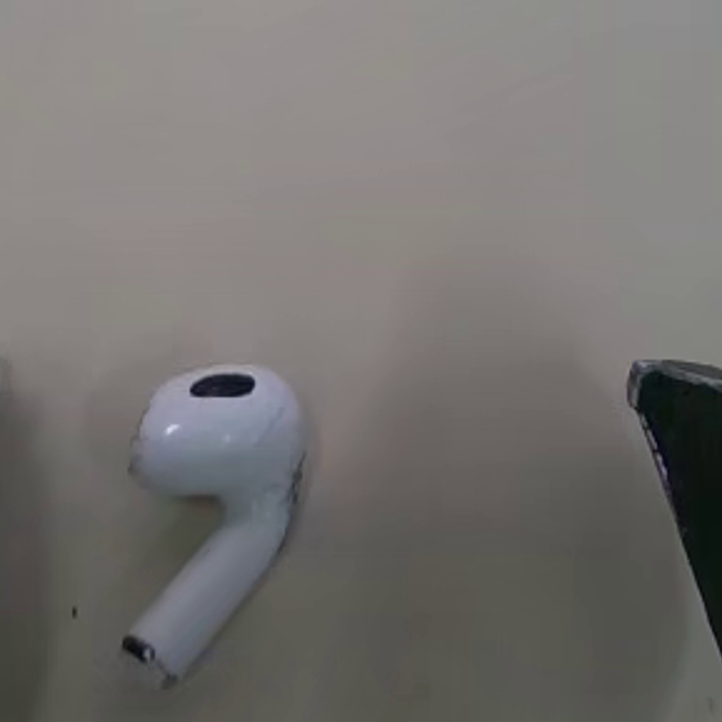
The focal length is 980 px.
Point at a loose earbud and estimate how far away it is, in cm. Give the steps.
Pixel: (231, 443)
Opposite edges: (212, 645), (223, 365)
Size in pixels = sqrt((223 - 212)^2 + (645 - 365)^2) = 280 px
True size: about 2.8 cm
Depth = focal length * true size / size in pixels = 980 * 2.8 / 280 = 9.8 cm
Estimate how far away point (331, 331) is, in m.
0.110
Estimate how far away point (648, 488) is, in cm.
10.6
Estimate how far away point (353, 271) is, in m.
0.114
